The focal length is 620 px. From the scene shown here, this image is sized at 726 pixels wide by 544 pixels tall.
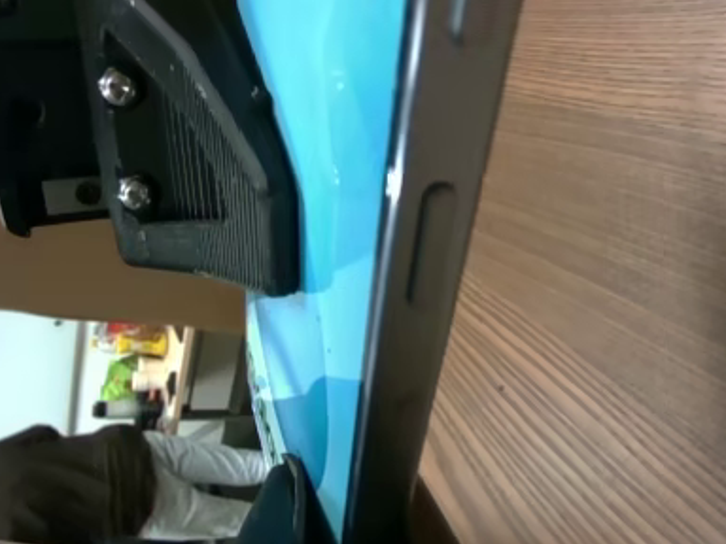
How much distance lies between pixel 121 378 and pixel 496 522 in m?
2.292

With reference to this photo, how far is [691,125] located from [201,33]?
9.99 inches

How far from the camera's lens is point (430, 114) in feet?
0.167

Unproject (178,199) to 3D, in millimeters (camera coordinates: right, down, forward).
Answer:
(-32, -13, 106)

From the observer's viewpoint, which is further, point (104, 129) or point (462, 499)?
point (462, 499)

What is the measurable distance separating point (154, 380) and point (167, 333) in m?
0.190

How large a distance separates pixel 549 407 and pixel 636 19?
206mm

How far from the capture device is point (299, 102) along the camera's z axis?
6.8 centimetres

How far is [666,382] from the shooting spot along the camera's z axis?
273mm

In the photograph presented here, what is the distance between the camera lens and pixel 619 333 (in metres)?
0.299

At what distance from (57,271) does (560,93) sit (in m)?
0.672

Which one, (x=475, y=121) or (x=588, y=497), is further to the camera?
(x=588, y=497)

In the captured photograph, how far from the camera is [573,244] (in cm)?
33.1

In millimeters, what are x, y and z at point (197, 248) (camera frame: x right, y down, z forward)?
(-26, -4, 98)

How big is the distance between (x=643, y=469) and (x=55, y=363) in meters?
2.772

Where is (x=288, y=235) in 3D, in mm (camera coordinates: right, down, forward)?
(-9, -4, 74)

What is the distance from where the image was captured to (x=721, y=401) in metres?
0.248

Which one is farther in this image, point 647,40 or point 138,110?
point 647,40

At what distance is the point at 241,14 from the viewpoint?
8.9 centimetres

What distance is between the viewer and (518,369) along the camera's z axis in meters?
0.363

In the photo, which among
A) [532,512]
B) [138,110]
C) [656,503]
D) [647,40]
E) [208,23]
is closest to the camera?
[208,23]

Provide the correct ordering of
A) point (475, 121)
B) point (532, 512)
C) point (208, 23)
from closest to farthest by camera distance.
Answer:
point (475, 121) → point (208, 23) → point (532, 512)

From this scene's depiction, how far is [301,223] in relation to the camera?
73mm
